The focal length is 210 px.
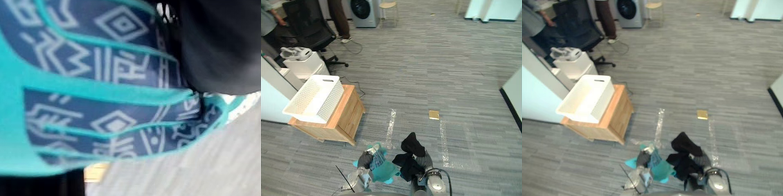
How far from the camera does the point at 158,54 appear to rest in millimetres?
66

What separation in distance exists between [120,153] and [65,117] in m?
0.020

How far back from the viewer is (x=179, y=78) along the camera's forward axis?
71 mm

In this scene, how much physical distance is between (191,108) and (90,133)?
0.036m

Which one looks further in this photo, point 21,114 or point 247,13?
point 21,114

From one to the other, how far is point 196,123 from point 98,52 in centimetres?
4.4

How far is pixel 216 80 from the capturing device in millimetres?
67

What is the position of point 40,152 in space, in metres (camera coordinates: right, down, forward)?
(-0.027, 0.017, 0.071)

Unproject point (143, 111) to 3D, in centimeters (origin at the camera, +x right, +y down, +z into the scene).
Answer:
(0.4, 0.4, 6.9)

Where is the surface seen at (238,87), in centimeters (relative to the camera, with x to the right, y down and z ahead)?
(3.7, -0.4, 6.7)

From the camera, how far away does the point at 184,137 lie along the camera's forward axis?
7.6 cm

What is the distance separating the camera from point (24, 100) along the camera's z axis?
6.5cm

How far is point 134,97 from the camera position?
0.067m

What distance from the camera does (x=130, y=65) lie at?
0.063m

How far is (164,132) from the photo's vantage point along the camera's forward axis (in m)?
0.075

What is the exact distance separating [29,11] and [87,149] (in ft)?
0.136

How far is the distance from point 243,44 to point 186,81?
26 mm

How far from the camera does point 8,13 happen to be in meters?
0.058

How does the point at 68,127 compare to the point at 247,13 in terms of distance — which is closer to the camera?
the point at 247,13
